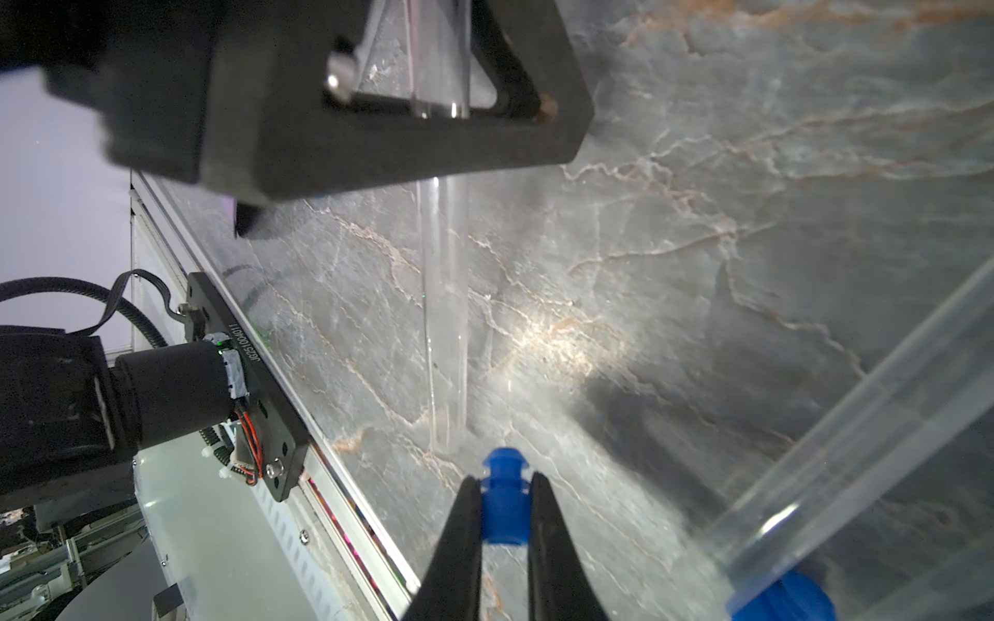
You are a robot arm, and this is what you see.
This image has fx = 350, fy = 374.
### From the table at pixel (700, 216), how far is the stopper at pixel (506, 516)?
Approximately 3.4 in

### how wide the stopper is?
Approximately 0.4 in

